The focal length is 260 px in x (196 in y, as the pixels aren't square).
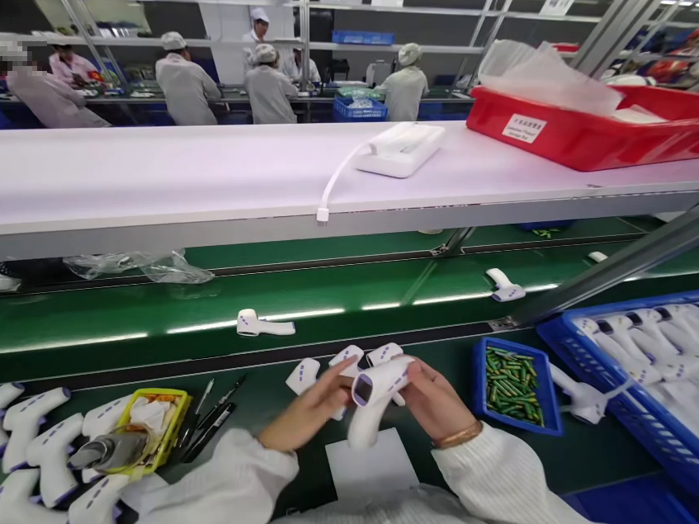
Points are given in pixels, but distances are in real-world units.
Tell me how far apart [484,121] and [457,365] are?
2.209 ft

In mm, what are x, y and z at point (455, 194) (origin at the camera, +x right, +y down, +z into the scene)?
(104, -88, 274)

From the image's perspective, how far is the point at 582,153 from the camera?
0.33 metres

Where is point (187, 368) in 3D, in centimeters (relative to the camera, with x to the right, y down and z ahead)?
(-36.2, 31.6, 52.8)

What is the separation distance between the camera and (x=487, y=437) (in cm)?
26.7

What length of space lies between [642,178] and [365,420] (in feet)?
1.59

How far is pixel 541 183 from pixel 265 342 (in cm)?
63.2

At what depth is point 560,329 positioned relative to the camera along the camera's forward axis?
25.87 inches

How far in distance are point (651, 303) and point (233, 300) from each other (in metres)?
1.46

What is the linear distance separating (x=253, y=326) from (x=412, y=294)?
0.82m

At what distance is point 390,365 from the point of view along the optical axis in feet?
0.99

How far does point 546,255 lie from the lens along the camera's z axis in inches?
51.40

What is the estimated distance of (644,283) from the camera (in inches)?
65.83

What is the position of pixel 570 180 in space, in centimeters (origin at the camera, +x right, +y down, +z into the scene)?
(24.0, -11.7, 31.4)

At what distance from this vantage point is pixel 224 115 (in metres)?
3.74

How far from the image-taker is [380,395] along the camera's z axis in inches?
11.09

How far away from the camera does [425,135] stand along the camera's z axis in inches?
12.17
